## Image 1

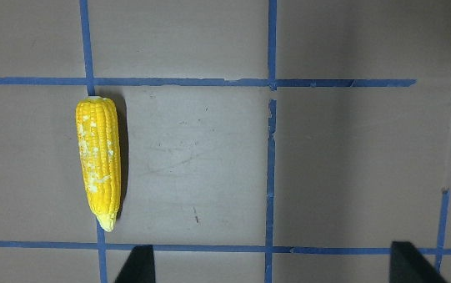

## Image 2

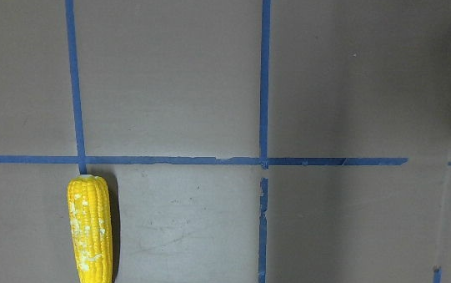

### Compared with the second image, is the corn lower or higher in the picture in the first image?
higher

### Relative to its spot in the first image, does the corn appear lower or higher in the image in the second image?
lower

